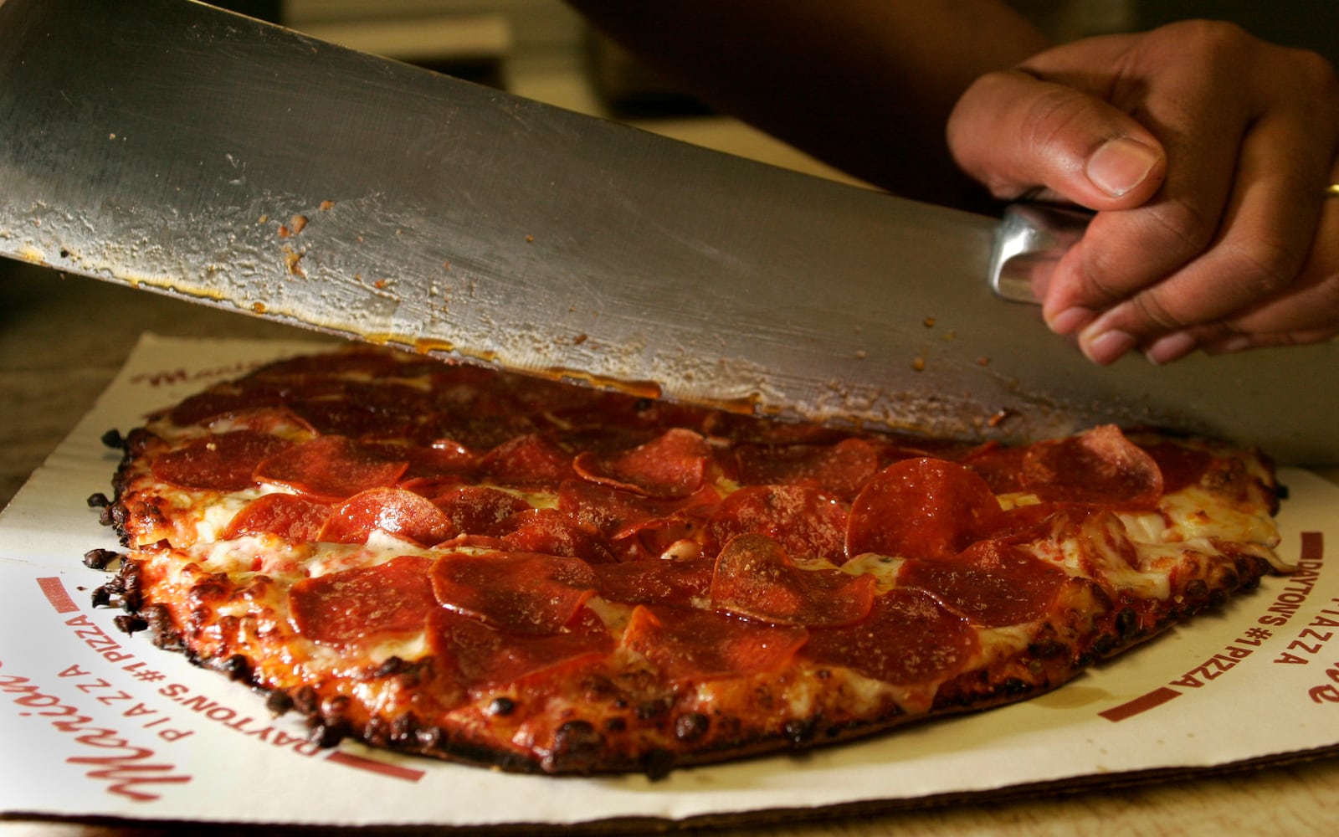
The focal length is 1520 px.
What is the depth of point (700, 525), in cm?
36.9
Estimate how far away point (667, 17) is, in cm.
51.1
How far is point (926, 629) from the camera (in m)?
0.329
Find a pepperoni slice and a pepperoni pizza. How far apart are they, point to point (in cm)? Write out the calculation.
Pepperoni slice: at (707, 643), depth: about 32.2 cm
Pepperoni pizza: at (640, 564), depth: about 34.9 cm
Gap in the image plane: about 2.0 cm
Depth gap = 34.9 - 32.2 = 2.7 cm
Distance = sqrt(gap in the image plane^2 + depth gap^2) = sqrt(2.0^2 + 2.7^2) = 3.4 cm
